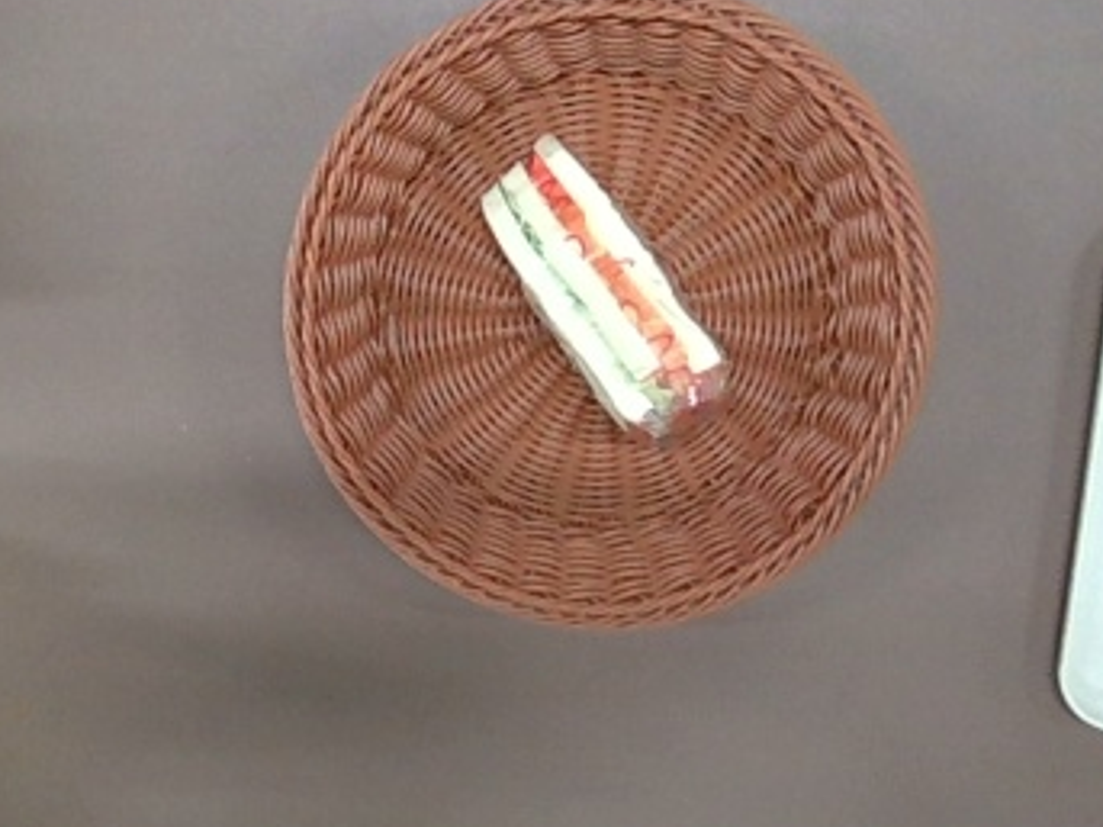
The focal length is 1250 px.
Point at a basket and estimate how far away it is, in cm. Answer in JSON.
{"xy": [757, 172], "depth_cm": 58.5}
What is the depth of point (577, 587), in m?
0.61
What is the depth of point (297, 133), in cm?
60.5
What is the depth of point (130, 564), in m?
0.66
